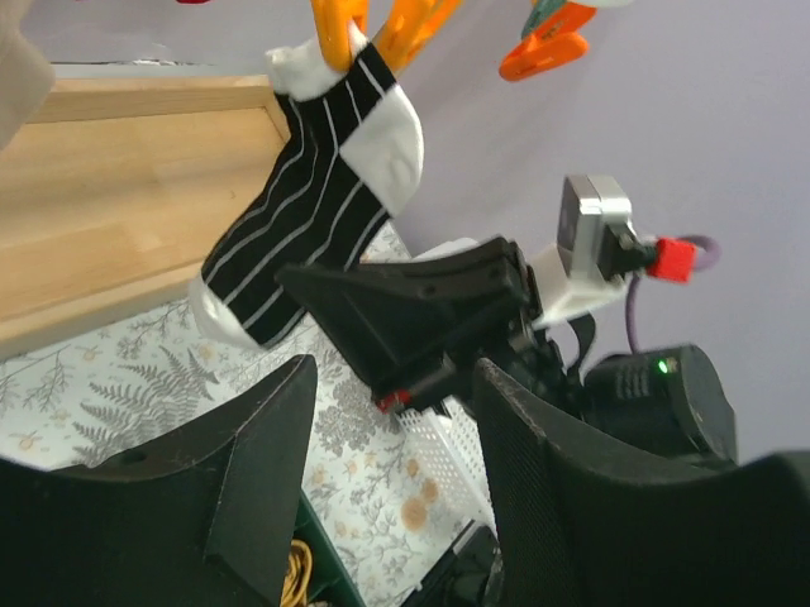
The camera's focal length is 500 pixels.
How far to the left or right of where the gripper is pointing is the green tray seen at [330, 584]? left 0.057 m
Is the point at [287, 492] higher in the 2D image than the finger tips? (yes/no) no
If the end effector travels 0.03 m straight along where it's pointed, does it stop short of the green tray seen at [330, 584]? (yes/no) no
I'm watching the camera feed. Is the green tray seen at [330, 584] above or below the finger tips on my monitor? below
